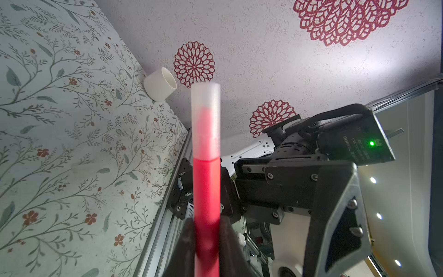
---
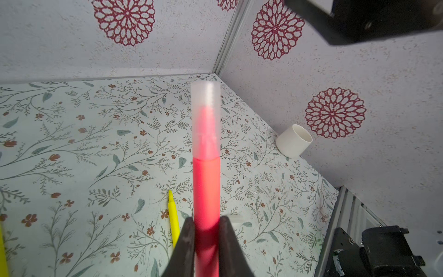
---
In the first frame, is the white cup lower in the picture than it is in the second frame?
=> no
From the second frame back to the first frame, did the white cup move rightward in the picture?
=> no
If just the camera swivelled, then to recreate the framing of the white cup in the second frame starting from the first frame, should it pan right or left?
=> left
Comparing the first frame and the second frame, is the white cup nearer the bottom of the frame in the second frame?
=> yes
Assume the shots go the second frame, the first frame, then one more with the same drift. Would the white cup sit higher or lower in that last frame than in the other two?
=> higher
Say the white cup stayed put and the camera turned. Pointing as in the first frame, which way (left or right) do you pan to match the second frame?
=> left
